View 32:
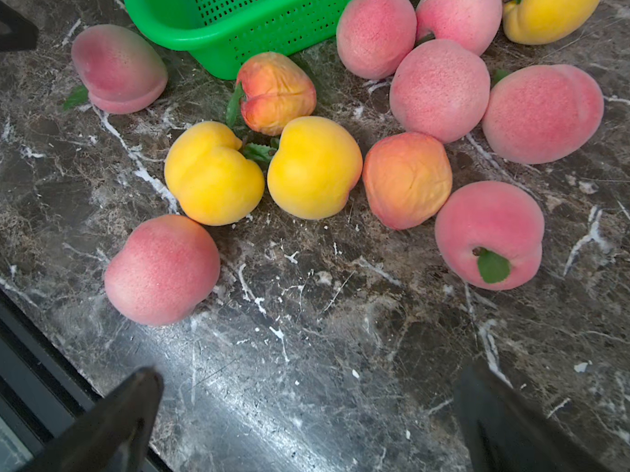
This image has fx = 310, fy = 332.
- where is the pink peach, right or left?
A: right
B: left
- A
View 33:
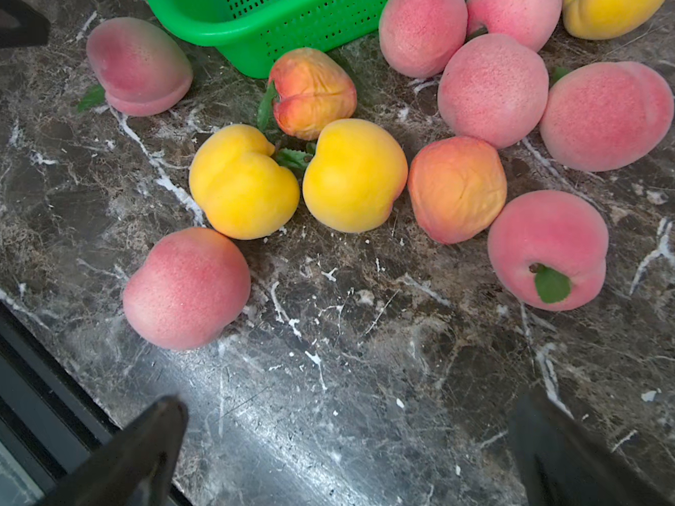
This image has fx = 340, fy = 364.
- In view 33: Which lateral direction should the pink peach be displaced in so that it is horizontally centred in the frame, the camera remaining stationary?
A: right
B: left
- B
